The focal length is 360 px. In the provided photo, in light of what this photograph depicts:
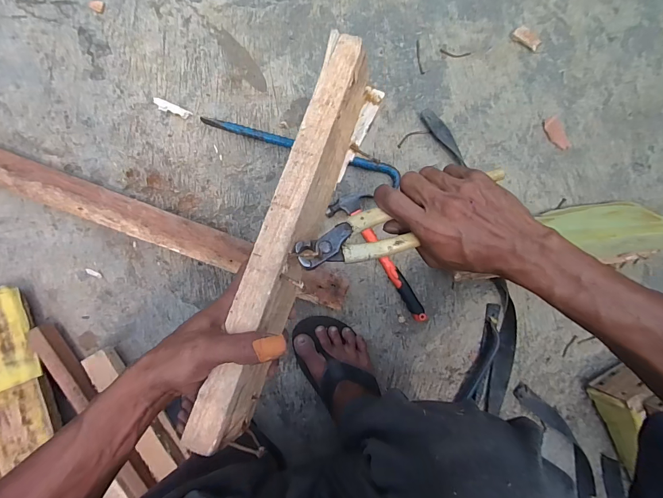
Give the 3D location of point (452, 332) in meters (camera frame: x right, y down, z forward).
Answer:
(0.220, 0.152, 0.648)

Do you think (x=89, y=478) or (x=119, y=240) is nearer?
(x=89, y=478)

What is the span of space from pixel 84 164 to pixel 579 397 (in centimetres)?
97.1

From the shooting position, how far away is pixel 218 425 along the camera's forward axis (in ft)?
0.960

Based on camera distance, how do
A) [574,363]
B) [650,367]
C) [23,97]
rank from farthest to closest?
[574,363] > [23,97] > [650,367]

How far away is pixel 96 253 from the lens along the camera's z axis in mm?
590

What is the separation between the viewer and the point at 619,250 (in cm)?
55.9

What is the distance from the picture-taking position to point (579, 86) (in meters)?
0.669

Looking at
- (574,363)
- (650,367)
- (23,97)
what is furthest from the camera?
(574,363)

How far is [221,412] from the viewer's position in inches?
11.56

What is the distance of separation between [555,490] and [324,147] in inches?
11.84

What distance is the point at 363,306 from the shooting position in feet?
2.088

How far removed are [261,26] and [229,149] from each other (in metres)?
0.218

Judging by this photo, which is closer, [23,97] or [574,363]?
[23,97]

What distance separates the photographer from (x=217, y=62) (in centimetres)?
61.0

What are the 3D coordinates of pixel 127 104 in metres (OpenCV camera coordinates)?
(-0.340, -0.241, 0.594)

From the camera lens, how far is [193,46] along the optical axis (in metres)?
0.606

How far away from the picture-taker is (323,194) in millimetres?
366

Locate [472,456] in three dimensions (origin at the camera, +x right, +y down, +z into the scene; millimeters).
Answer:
(93, 137, 235)

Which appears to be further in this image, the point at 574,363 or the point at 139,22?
the point at 574,363

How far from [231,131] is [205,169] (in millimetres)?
78

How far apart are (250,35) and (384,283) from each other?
49.0cm

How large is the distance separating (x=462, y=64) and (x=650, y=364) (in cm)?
56.6
